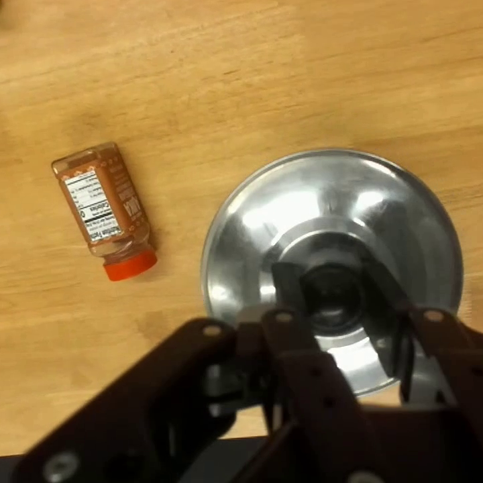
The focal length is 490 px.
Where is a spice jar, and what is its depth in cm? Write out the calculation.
Pixel: (105, 202)
Edge pixels: (81, 150), (137, 275)
Apparent size = √((137 - 81)² + (275 - 150)²) = 137 px
Real size ≈ 10.6 cm
Depth = focal length × real size / apparent size = 490 × 10.6 / 137 = 37.9 cm
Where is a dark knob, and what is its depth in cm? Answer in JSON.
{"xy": [333, 298], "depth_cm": 16.6}
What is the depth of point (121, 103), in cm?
39.9
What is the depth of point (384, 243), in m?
0.178
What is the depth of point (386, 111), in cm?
37.6
